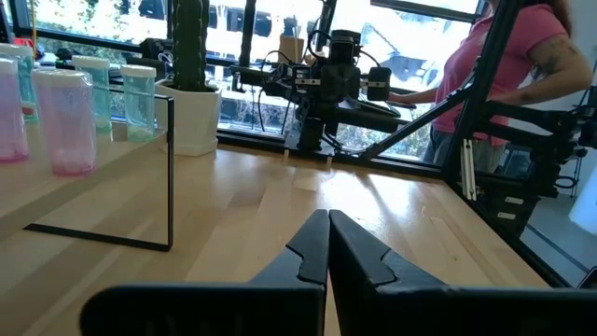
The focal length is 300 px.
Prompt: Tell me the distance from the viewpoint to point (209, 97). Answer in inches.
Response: 24.9 in.

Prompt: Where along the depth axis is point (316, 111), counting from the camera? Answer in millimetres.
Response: 729 mm.

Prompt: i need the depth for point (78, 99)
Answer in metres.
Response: 0.178 m.

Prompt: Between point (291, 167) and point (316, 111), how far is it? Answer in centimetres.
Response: 16.0 cm.

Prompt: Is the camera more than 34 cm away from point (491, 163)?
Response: Yes.

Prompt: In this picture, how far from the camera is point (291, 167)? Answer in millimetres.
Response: 668 mm.

